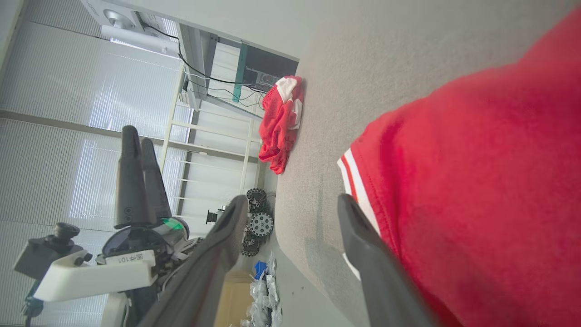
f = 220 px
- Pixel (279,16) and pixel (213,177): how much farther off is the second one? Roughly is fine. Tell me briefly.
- Something like 6ft.
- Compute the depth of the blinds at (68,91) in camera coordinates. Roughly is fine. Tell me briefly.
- About 6ft from the camera.
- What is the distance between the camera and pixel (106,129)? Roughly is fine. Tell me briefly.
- About 7ft.
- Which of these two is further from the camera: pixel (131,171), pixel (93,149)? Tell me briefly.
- I'd go with pixel (93,149).
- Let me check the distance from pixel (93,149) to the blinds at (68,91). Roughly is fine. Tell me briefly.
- About 2ft.
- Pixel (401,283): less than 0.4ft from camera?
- yes
